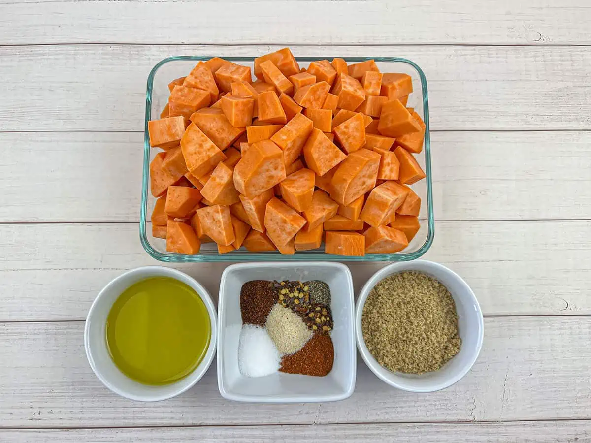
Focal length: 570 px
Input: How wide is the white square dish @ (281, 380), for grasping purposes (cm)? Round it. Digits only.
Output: 10
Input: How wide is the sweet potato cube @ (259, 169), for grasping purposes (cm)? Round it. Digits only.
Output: 4
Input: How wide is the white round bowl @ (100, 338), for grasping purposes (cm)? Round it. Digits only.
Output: 9
